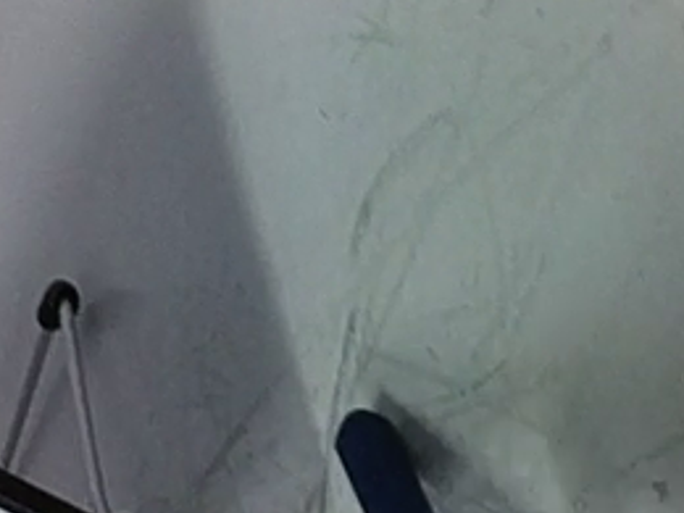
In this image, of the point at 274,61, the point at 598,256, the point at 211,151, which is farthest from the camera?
the point at 211,151

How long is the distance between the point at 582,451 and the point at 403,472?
0.037 m

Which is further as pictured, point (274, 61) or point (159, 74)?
point (159, 74)

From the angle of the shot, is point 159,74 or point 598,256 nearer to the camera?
point 598,256

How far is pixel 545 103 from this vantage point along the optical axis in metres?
0.153

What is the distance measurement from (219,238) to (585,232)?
117 millimetres

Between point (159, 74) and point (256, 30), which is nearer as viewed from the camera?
point (256, 30)

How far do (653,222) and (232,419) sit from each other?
0.125m

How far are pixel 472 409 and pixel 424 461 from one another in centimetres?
1.7

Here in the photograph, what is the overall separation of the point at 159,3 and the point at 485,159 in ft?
0.544

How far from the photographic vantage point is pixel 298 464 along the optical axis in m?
0.200

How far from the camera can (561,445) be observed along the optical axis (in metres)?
0.143

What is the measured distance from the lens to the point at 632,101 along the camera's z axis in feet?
0.454

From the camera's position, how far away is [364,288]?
0.187m

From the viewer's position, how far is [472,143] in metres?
0.166

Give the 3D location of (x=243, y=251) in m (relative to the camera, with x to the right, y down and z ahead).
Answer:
(-0.025, -0.001, 0.226)

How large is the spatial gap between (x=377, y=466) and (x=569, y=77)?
3.09 inches

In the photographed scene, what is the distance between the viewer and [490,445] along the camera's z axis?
0.511 ft

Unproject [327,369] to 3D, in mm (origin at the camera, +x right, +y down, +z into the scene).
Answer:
(-3, 24, 194)

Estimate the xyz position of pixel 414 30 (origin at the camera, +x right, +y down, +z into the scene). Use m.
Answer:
(0.014, -0.047, 0.183)

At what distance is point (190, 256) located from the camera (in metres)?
0.248

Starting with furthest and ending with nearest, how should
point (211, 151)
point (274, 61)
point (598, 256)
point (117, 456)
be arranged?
point (117, 456) > point (211, 151) > point (274, 61) > point (598, 256)

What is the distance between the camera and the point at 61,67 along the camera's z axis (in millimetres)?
363
